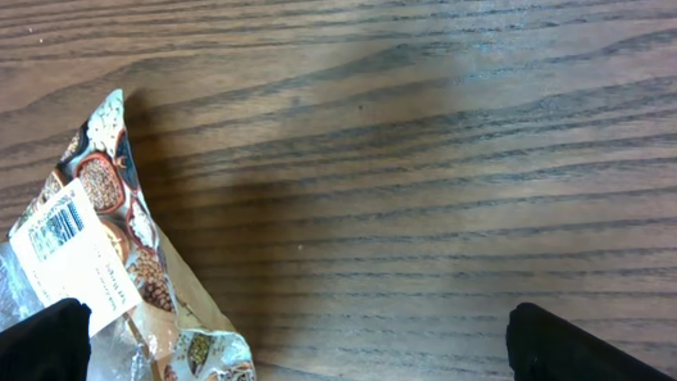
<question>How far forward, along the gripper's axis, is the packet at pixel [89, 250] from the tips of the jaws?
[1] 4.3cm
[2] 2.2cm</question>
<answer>1</answer>
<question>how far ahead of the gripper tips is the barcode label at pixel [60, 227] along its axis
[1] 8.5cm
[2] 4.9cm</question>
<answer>2</answer>
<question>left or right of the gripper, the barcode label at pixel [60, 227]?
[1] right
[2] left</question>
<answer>2</answer>
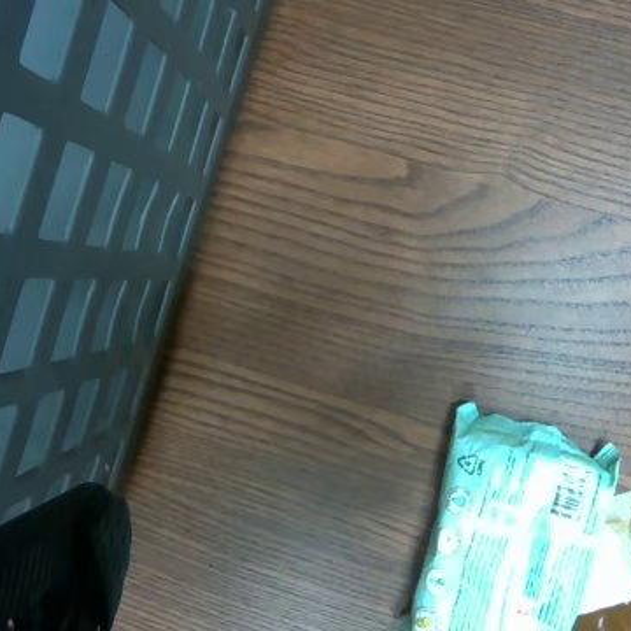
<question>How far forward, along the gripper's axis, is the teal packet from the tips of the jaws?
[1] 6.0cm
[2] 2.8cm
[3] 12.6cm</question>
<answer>3</answer>
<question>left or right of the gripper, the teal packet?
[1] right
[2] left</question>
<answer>1</answer>
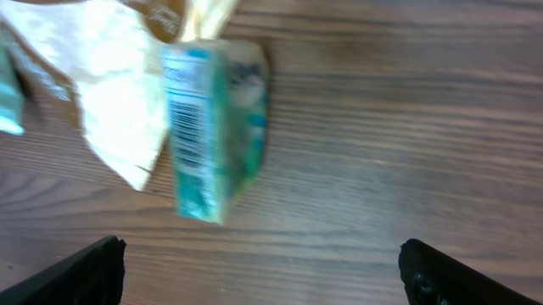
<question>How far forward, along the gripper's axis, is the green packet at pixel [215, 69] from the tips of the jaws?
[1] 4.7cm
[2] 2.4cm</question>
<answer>2</answer>
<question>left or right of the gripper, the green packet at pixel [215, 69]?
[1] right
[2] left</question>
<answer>2</answer>
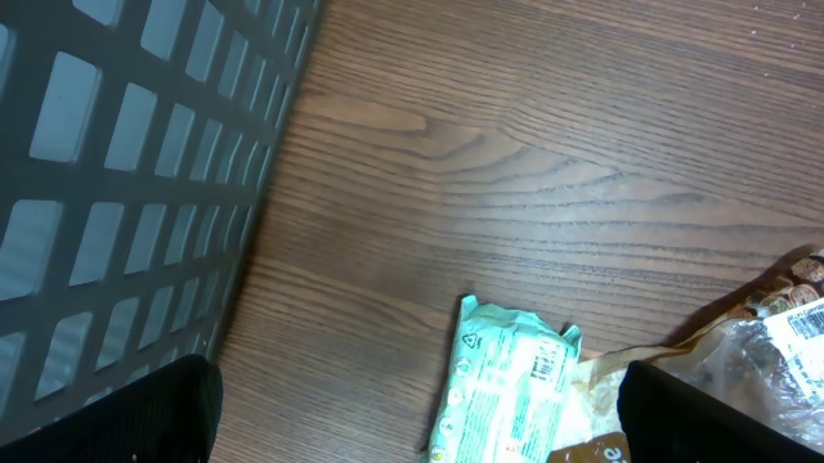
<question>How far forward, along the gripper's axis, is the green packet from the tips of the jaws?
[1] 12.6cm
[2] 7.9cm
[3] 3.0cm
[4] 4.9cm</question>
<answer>1</answer>
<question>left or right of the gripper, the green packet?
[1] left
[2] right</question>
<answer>2</answer>
